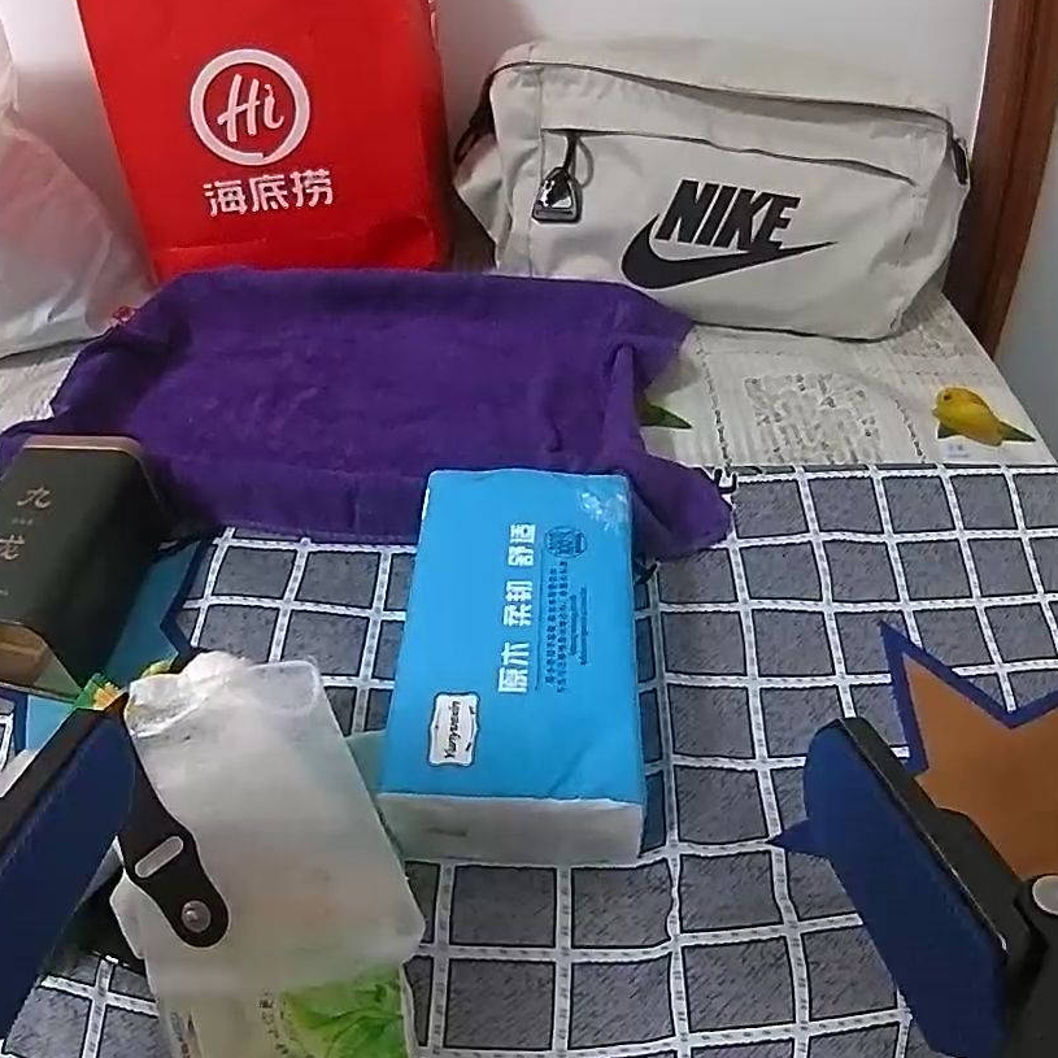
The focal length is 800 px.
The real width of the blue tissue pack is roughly 8.4 centimeters.
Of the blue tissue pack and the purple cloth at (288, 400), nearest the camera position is the blue tissue pack.
